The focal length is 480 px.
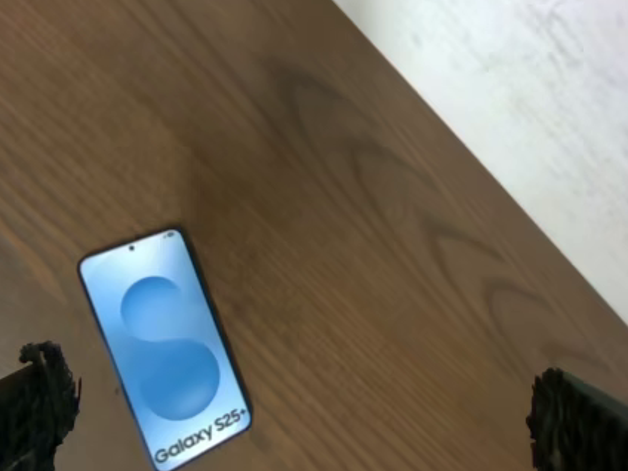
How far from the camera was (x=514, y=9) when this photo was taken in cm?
35.8

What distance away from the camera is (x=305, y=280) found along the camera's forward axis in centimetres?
39.8

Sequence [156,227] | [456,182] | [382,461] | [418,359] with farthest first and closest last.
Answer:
[456,182]
[418,359]
[382,461]
[156,227]

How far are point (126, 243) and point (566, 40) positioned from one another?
35.4 centimetres

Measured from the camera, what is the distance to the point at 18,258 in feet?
0.996

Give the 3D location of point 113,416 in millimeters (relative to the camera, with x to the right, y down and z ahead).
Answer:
(-134, 121, 319)

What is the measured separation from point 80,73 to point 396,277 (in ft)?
1.002

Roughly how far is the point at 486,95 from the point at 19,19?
37.7cm

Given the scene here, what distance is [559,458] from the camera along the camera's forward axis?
8.8 centimetres

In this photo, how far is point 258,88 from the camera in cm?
39.9

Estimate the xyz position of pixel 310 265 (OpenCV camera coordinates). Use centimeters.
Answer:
(-0.4, 2.5, 40.2)

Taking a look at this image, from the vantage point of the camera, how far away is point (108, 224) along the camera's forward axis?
33.1cm

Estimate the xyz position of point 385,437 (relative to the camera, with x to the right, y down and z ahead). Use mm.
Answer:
(61, 173, 417)

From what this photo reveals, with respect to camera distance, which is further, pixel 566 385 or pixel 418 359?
pixel 418 359

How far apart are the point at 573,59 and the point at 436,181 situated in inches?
6.25

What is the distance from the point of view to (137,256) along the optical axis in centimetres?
33.0

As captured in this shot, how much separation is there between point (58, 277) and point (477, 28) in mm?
367

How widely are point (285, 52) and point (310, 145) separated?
0.085 metres

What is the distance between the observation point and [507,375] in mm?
493

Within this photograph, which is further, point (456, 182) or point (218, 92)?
point (456, 182)

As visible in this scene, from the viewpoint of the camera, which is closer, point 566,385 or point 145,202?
point 566,385

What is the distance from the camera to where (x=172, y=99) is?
1.193 ft

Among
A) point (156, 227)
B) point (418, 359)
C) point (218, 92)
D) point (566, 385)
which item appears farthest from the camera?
point (418, 359)
